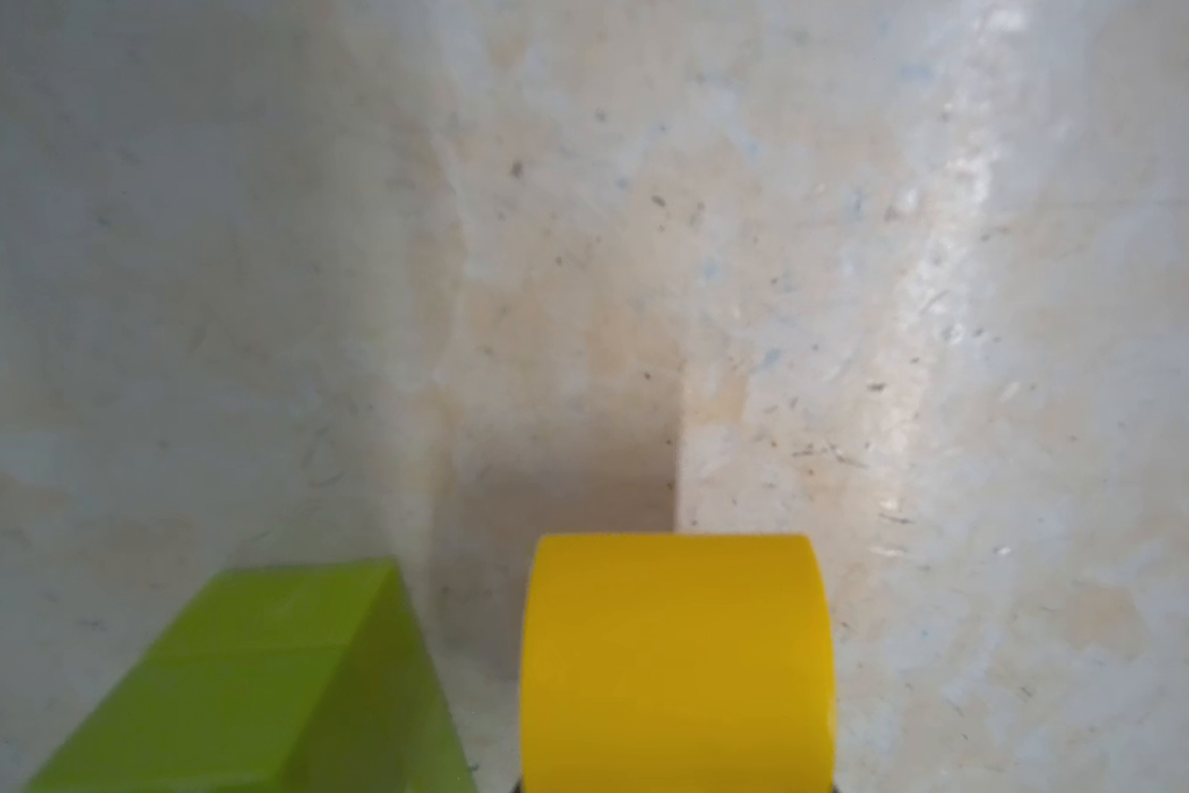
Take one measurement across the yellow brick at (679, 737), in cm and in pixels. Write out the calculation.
Actual size ≈ 3.5 cm
Edges: (520, 737), (835, 737)
Apparent size = 835 − 520 = 315 px
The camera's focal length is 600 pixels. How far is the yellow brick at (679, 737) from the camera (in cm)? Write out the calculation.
Distance = focal length × actual size ÷ apparent size = 600 × 3.5 ÷ 315 = 6.7 cm
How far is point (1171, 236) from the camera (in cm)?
8.0
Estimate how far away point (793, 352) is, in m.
0.09
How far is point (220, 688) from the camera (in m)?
0.08
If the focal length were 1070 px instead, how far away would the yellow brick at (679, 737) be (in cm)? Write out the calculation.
Distance = focal length × actual size ÷ apparent size = 1070 × 3.5 ÷ 315 = 11.9 cm
